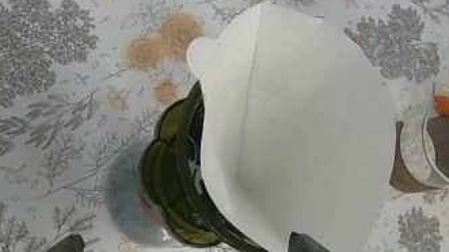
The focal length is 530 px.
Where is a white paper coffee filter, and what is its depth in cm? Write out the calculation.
Pixel: (299, 109)
Edges: (202, 146), (393, 122)
Apparent span = sqrt((393 - 202)^2 + (146 - 122)^2) = 193 px
True span: about 8.4 cm
Depth = focal length * true span / apparent span = 530 * 8.4 / 193 = 23.1 cm
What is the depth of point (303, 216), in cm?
23.8
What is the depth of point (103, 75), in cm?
45.1
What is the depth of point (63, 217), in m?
0.424
